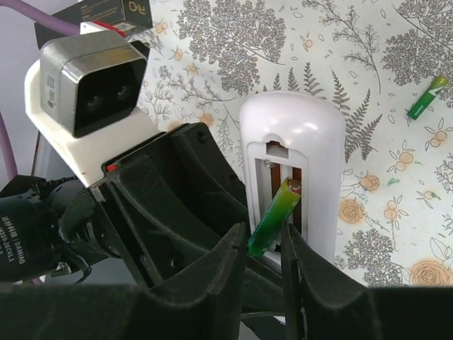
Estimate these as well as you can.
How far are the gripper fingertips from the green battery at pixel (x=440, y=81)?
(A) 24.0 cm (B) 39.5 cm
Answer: A
